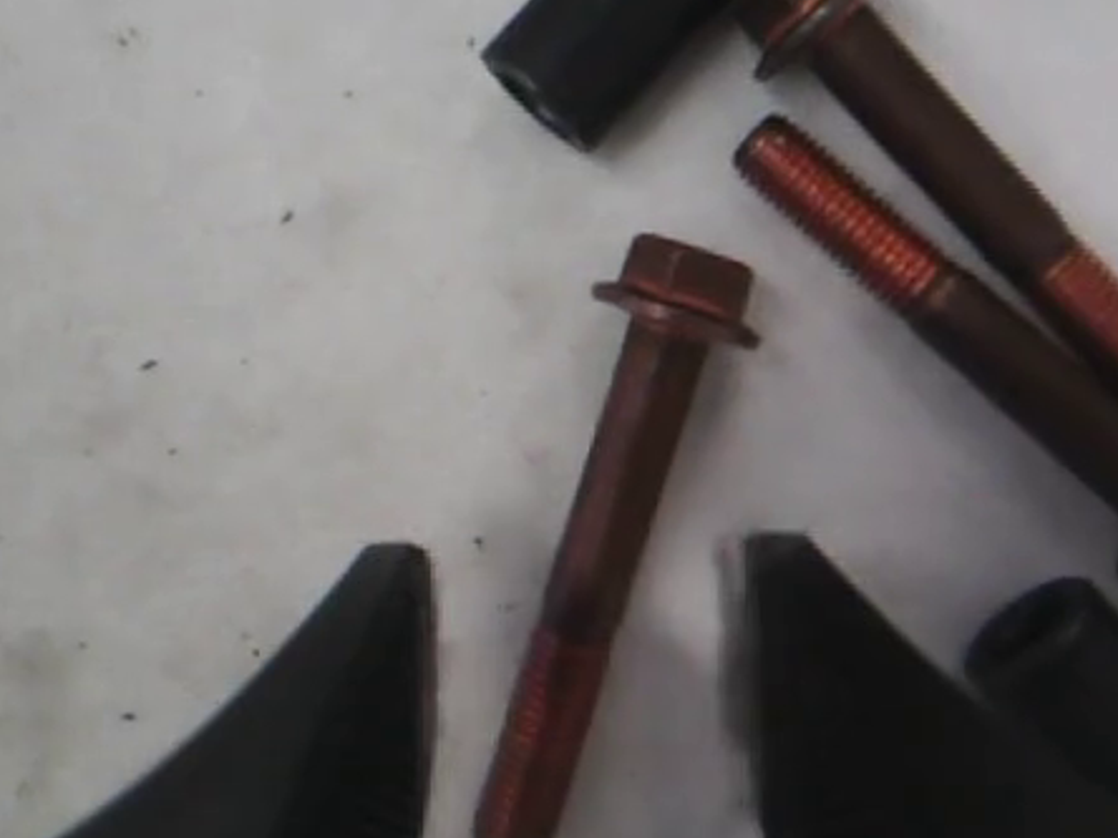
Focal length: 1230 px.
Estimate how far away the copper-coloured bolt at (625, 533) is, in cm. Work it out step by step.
Physical span ≈ 6.8 cm
Endpoints: (562, 814), (691, 247)
Apparent span = sqrt((691 - 562)^2 + (814 - 247)^2) = 581 px
Depth = focal length * physical span / apparent span = 1230 * 6.8 / 581 = 14.4 cm
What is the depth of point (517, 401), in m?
0.15
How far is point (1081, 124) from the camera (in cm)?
15.4
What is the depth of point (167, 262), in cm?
15.5
